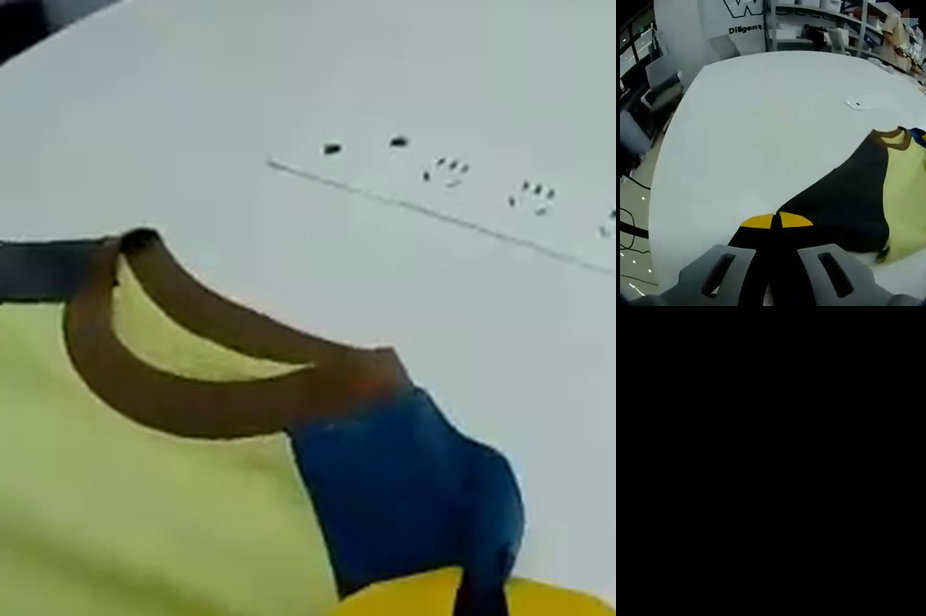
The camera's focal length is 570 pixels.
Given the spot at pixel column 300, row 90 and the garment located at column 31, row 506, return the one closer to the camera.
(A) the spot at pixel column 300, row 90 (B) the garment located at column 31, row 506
B
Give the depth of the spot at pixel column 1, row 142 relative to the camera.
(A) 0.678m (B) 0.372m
B
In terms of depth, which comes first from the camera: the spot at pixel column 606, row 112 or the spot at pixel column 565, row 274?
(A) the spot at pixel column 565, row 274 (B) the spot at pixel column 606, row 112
A
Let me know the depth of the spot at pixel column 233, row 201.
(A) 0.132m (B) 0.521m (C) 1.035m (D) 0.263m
D
